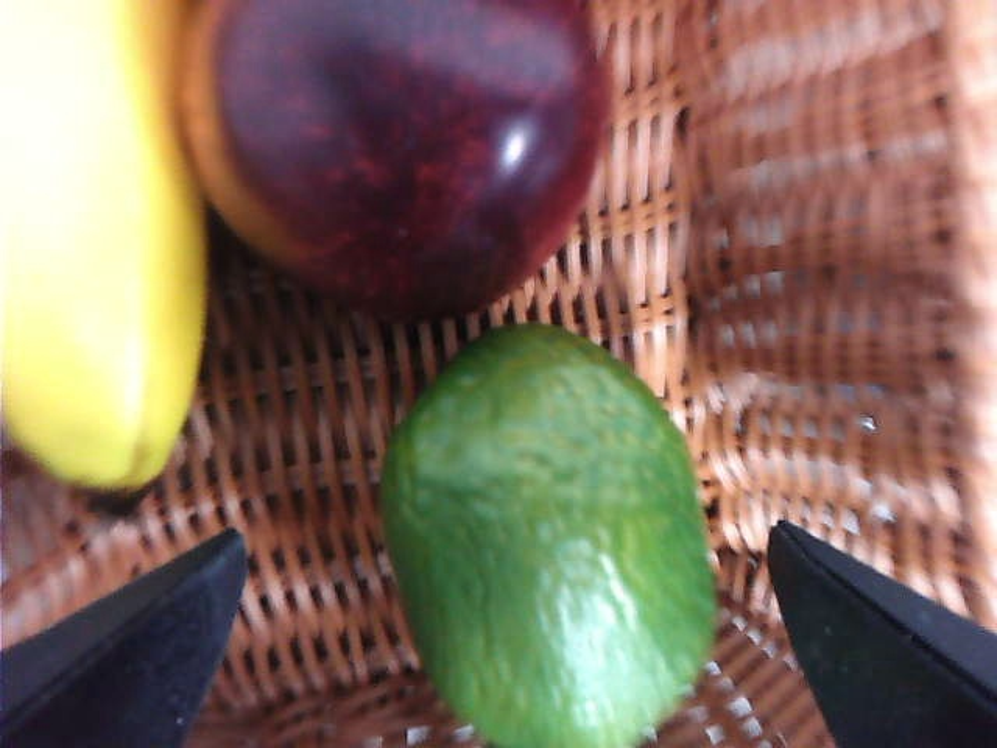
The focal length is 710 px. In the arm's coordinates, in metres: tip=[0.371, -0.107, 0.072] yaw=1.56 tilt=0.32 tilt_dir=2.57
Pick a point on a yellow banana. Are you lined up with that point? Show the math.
Yellow banana: at (94, 234)
Where the gripper would land: (516, 544)
Offset right in the image ≈ -0.064 m
Offset up in the image ≈ 0.051 m
Image right, in the arm's axes = (cos(yaw), sin(yaw)) = (cos(1.56), sin(1.56)) = (0.011, 1.000)
Image up, in the arm's axes = (-sin(yaw), cos(yaw)) = (-1.000, 0.011)
Move = offset right × image right + offset up × image up = -0.064 × (0.011, 1.000) + 0.051 × (-1.000, 0.011) = (-0.052, -0.063) m
Goal = tip + move = (0.371, -0.107) + (-0.052, -0.063) = (0.319, -0.170) m
Length of the move = √((-0.052)² + (-0.063)²) = 0.082 m
Lined up (within 0.02 m)? 0.082 ≥ 0.02, so no
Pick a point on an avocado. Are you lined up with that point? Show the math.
Avocado: at (546, 532)
Where the gripper would land: (516, 544)
Offset right in the image ≈ 0.001 m
Offset up in the image ≈ 0.009 m
Image right, in the arm's axes = (cos(yaw), sin(yaw)) = (cos(1.56), sin(1.56)) = (0.011, 1.000)
Image up, in the arm's axes = (-sin(yaw), cos(yaw)) = (-1.000, 0.011)
Move = offset right × image right + offset up × image up = 0.001 × (0.011, 1.000) + 0.009 × (-1.000, 0.011) = (-0.009, 0.001) m
Goal = tip + move = (0.371, -0.107) + (-0.009, 0.001) = (0.362, -0.106) m
Length of the move = √((-0.009)² + 0.001²) = 0.009 m
Lined up (within 0.02 m)? 0.009 < 0.02, so yes
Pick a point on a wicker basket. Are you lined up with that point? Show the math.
Wicker basket: at (826, 281)
Where the gripper would land: (516, 544)
Offset right in the image ≈ 0.067 m
Offset up in the image ≈ 0.046 m
Image right, in the arm's axes = (cos(yaw), sin(yaw)) = (cos(1.56), sin(1.56)) = (0.011, 1.000)
Image up, in the arm's axes = (-sin(yaw), cos(yaw)) = (-1.000, 0.011)
Move = offset right × image right + offset up × image up = 0.067 × (0.011, 1.000) + 0.046 × (-1.000, 0.011) = (-0.045, 0.068) m
Goal = tip + move = (0.371, -0.107) + (-0.045, 0.068) = (0.326, -0.039) m
Length of the move = √((-0.045)² + 0.068²) = 0.082 m
Lined up (within 0.02 m)? 0.082 ≥ 0.02, so no
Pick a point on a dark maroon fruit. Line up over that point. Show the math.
Dark maroon fruit: at (407, 141)
Where the gripper would land: (516, 544)
Offset right in the image ≈ -0.018 m
Offset up in the image ≈ 0.063 m
Image right, in the arm's axes = (cos(yaw), sin(yaw)) = (cos(1.56), sin(1.56)) = (0.011, 1.000)
Image up, in the arm's axes = (-sin(yaw), cos(yaw)) = (-1.000, 0.011)
Move = offset right × image right + offset up × image up = -0.018 × (0.011, 1.000) + 0.063 × (-1.000, 0.011) = (-0.063, -0.017) m
Goal = tip + move = (0.371, -0.107) + (-0.063, -0.017) = (0.308, -0.124) m
Length of the move = √((-0.063)² + (-0.017)²) = 0.065 m
Lined up already (within 0.02 m)? 0.065 ≥ 0.02, so no
